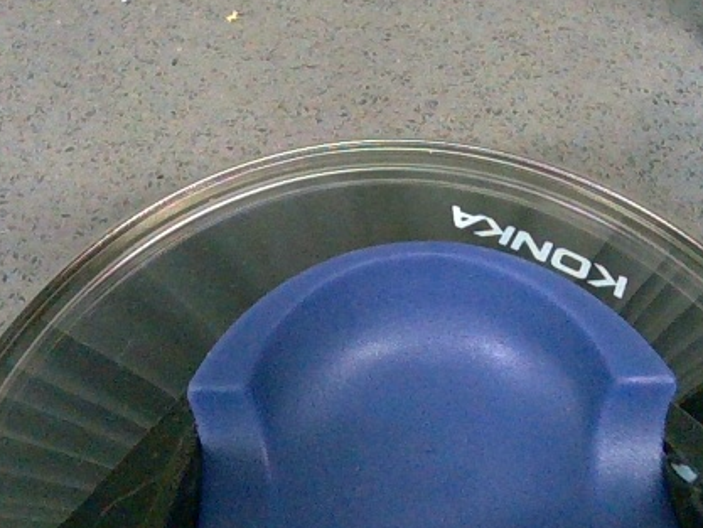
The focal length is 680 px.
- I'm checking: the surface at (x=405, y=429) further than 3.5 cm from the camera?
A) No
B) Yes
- B) Yes
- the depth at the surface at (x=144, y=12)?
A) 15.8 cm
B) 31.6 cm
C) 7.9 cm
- B) 31.6 cm
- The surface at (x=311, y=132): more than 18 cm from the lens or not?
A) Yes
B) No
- A) Yes
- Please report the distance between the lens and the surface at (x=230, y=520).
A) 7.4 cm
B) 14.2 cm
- A) 7.4 cm
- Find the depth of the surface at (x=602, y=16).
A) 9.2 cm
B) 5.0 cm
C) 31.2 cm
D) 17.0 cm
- C) 31.2 cm
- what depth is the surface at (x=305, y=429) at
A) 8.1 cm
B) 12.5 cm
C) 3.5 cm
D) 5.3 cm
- A) 8.1 cm
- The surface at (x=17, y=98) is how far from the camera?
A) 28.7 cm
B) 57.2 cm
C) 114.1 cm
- A) 28.7 cm
